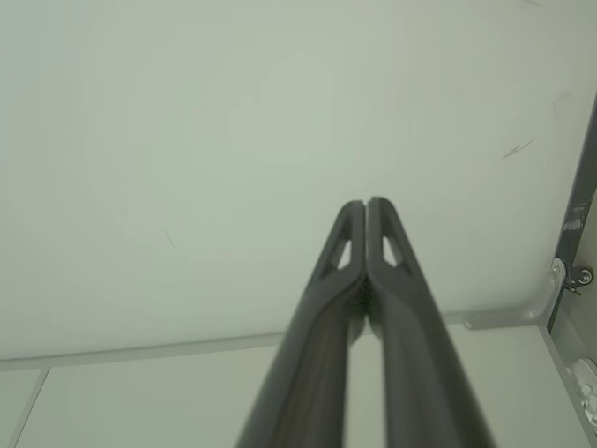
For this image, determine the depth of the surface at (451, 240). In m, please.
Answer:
0.886 m from the camera.
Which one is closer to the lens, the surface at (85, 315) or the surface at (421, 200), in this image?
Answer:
the surface at (421, 200)
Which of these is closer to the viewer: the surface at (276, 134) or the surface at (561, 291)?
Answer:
That would be the surface at (276, 134).
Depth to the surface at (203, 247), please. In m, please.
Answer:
About 0.886 m from the camera.
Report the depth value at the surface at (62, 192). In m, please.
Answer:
About 0.798 m.
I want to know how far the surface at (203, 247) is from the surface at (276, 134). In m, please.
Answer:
approx 0.291 m
